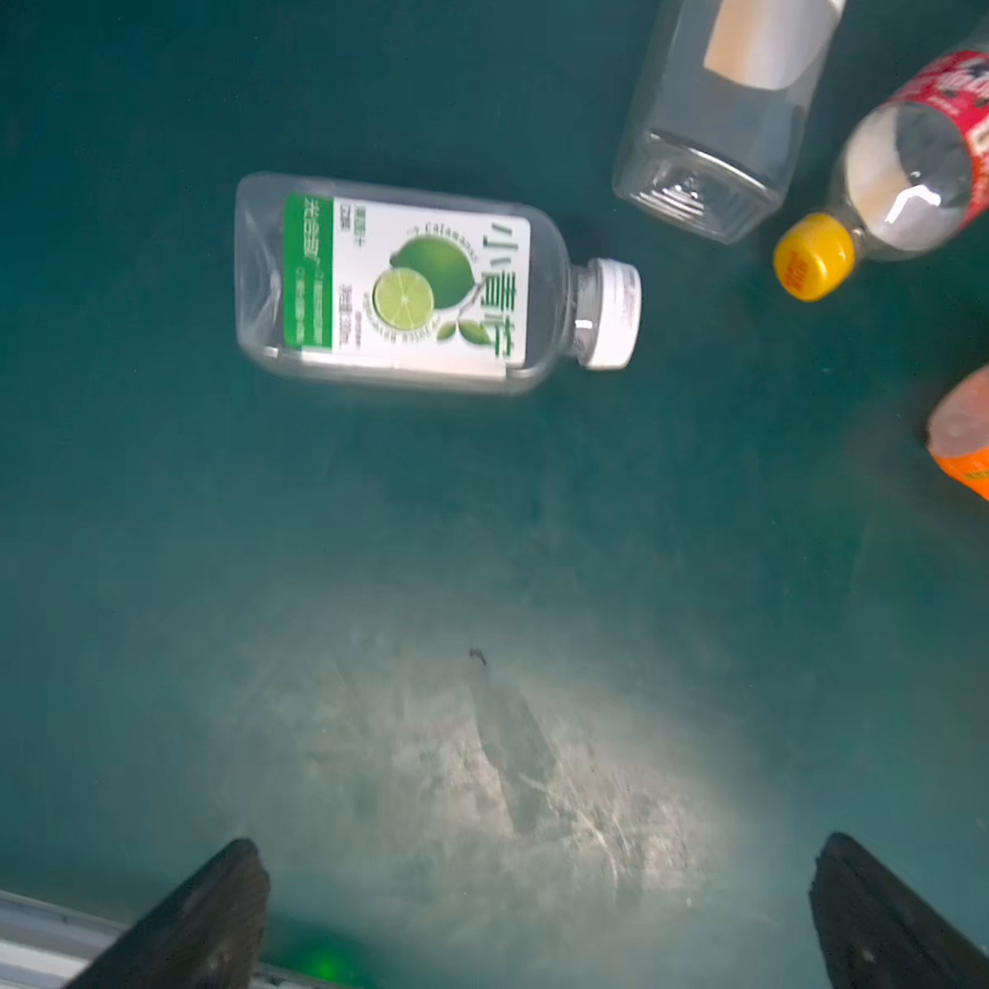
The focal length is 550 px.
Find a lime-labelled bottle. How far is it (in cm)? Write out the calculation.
Pixel: (408, 287)
Endpoints: (236, 269), (639, 312)
Size in pixels = sqrt((639 - 236)^2 + (312 - 269)^2) = 405 px
Real size: about 15.8 cm
Depth = focal length * real size / size in pixels = 550 * 15.8 / 405 = 21.5 cm
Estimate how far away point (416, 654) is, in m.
0.268
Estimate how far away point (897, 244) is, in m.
0.240
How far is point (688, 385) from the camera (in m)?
0.274
